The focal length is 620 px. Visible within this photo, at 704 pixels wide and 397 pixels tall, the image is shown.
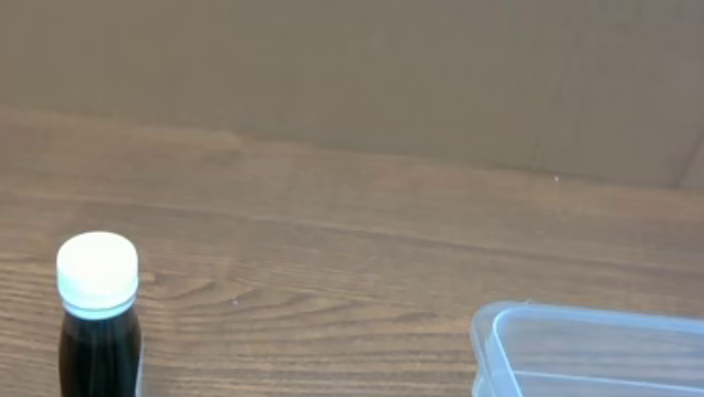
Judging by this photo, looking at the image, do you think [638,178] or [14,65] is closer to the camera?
[14,65]

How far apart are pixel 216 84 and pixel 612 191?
0.397 metres

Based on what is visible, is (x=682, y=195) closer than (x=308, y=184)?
No

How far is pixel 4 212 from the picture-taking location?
419 millimetres

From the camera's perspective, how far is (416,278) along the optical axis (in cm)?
44.3

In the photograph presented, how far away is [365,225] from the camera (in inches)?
19.50

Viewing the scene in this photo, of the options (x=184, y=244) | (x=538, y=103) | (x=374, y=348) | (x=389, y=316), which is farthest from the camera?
(x=538, y=103)

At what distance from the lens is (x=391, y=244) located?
1.571 feet

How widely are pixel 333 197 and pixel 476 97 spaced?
17.7cm

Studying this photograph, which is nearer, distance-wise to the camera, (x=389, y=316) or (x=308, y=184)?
(x=389, y=316)

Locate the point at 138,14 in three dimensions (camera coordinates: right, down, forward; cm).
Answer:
(-19.7, -17.1, 54.7)

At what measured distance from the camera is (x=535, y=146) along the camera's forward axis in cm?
63.0

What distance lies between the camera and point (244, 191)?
51.2 centimetres

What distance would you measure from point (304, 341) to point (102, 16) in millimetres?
374

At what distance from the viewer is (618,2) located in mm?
565

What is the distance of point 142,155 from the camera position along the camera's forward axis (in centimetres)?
53.8

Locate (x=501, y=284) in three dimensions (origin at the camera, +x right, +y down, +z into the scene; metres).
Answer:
(0.103, 0.061, 0.455)

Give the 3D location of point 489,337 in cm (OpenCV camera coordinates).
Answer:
(5.1, 5.2, 24.0)

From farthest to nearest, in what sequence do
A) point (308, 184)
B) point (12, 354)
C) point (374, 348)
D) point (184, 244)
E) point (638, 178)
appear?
1. point (638, 178)
2. point (308, 184)
3. point (184, 244)
4. point (374, 348)
5. point (12, 354)

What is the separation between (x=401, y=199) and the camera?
0.546 metres

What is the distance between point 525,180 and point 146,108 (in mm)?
378

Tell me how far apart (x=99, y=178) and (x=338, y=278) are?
0.733ft

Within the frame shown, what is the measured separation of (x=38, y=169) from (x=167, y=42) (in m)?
0.170
